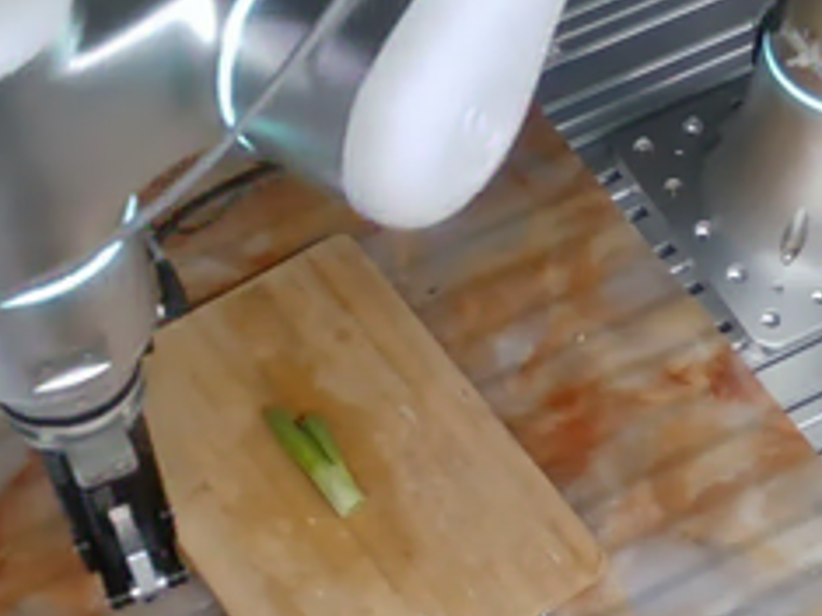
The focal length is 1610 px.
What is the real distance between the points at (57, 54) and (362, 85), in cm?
10.4
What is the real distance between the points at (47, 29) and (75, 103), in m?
0.033
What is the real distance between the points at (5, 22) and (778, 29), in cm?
68.2
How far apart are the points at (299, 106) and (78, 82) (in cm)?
7.7
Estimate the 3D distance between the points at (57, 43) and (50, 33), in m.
0.005
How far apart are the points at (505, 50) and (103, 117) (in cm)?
14.6
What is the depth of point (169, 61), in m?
0.579
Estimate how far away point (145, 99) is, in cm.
58.6
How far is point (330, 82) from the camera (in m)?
0.568
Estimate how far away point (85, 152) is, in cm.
58.7
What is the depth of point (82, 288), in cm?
63.6
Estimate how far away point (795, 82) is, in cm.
108.5
